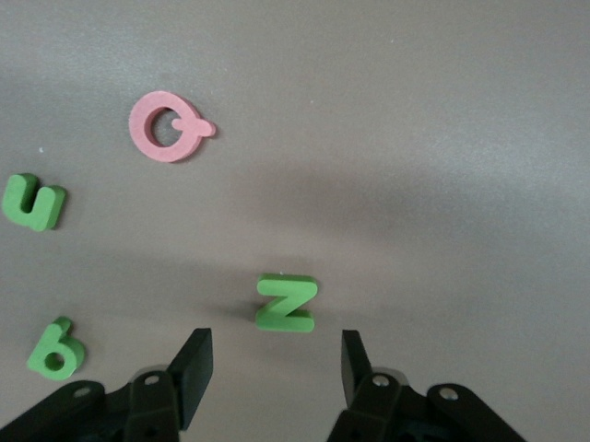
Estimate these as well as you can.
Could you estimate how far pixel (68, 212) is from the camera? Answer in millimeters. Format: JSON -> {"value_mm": 183}
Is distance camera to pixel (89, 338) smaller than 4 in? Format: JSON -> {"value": false}
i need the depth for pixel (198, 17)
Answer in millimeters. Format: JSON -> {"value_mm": 165}
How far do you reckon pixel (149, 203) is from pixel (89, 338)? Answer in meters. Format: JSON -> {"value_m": 0.087}
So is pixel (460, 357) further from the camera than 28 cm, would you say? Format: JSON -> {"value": false}
